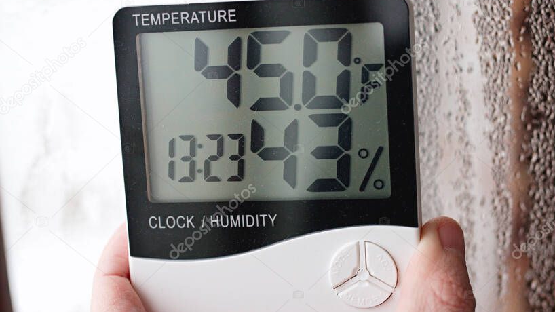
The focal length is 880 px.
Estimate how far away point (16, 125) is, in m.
0.39
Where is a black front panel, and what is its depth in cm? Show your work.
Location: (238, 207)
Opposite edges: (125, 195), (411, 65)
Apparent size = sqrt((411 - 125)^2 + (195 - 65)^2) = 314 px
Physical size: about 10.3 cm
Distance from the camera = focal length * physical size / apparent size = 880 * 10.3 / 314 = 28.9 cm
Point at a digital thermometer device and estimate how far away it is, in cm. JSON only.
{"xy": [269, 157], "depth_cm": 28.9}
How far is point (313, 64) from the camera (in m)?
0.28
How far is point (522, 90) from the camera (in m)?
0.35
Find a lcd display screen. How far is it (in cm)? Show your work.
Location: (266, 112)
Opposite edges: (143, 112), (387, 114)
Apparent size = sqrt((387 - 143)^2 + (114 - 112)^2) = 244 px
Physical size: about 8.0 cm
Distance from the camera = focal length * physical size / apparent size = 880 * 8.0 / 244 = 28.9 cm
